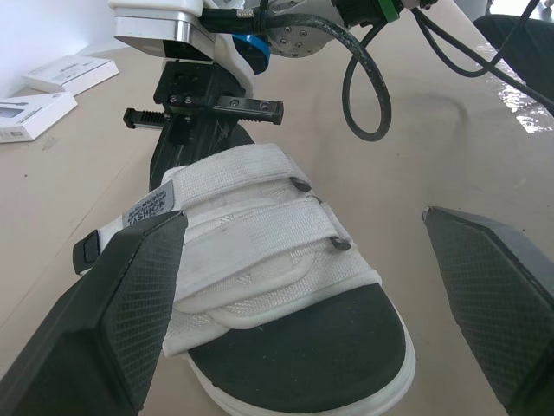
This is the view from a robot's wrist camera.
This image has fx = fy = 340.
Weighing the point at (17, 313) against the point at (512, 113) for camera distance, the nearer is the point at (17, 313).
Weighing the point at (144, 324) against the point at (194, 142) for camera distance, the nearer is the point at (144, 324).
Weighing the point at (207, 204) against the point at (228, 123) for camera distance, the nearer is the point at (207, 204).
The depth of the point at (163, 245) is 8 centimeters.
